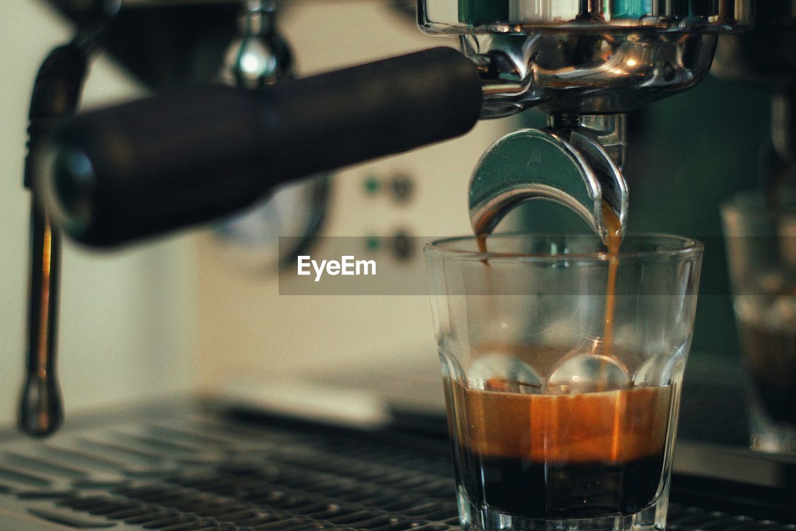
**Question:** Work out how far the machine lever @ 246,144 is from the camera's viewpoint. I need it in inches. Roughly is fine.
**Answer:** 15 inches

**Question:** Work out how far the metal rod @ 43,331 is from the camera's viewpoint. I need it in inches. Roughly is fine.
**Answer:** 22 inches

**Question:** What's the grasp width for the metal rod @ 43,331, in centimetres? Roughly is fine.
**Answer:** 1 centimetre

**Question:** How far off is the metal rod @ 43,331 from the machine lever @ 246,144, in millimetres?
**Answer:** 194 millimetres

